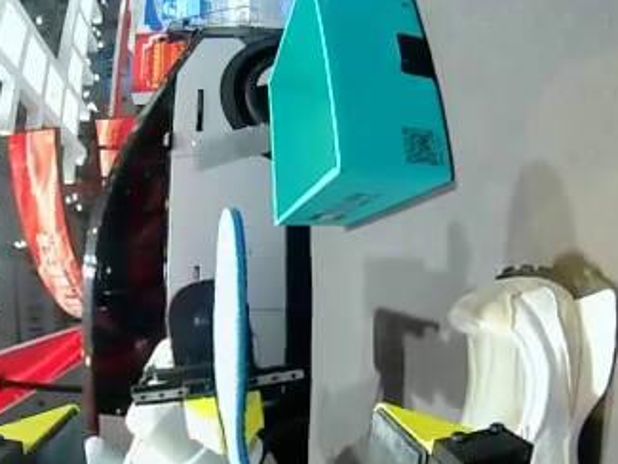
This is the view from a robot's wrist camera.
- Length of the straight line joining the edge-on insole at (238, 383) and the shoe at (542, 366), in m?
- 0.176 m.
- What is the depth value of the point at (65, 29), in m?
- 6.094 m.
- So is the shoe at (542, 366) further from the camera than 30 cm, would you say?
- No.
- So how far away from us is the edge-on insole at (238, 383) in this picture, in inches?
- 6.8 in.
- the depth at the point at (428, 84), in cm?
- 44.5 cm.
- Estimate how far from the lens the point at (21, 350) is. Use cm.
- 538.8 cm.
